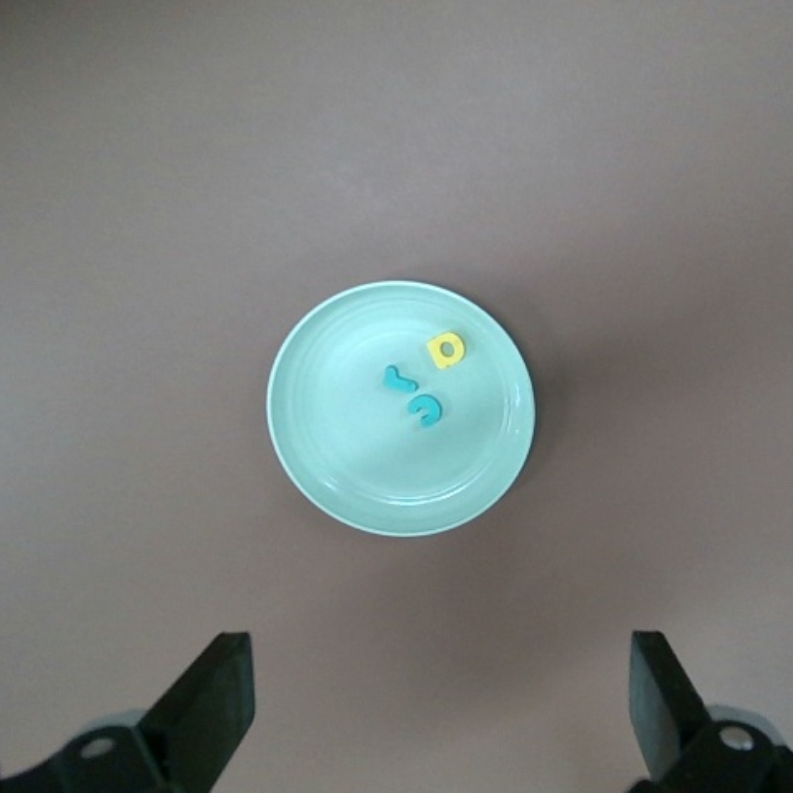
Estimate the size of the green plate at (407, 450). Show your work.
Actual size ≈ 19.6 cm
Edge pixels: (268, 408), (534, 408)
Apparent size = 534 - 268 = 266 px
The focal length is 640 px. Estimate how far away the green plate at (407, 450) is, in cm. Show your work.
Distance from the camera = focal length × actual size / apparent size = 640 × 19.6 / 266 = 47.2 cm
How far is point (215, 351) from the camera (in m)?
0.479
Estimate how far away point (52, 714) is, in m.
0.558
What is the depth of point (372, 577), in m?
0.533
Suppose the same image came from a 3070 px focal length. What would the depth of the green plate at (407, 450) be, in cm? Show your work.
Distance from the camera = focal length × actual size / apparent size = 3070 × 19.6 / 266 = 226.2 cm
